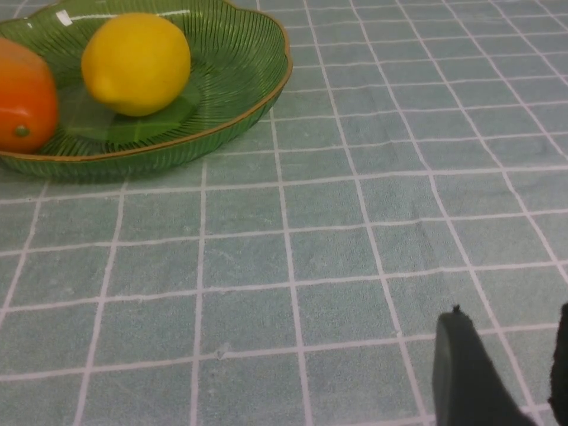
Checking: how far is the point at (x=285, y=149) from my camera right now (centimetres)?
I'd estimate 37.1 centimetres.
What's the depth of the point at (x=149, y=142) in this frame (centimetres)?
I'd say 38.1 centimetres.
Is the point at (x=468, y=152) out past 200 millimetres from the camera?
Yep.
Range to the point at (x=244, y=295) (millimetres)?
Estimated at 276 millimetres.
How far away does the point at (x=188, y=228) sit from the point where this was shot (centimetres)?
About 31.4 centimetres from the camera.
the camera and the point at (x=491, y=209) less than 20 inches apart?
Yep.
